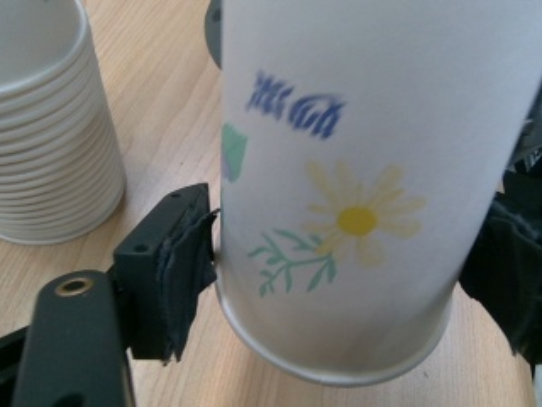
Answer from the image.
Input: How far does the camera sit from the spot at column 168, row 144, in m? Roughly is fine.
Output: 0.23 metres from the camera.
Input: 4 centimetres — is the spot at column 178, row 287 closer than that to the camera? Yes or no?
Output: no
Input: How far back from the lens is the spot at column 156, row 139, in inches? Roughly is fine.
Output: I'd say 9 inches.
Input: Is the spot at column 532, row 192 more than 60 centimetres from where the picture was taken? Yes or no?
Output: no
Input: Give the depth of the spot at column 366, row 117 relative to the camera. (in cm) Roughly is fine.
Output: 6 centimetres.
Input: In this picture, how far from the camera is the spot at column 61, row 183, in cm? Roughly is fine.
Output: I'd estimate 16 centimetres.
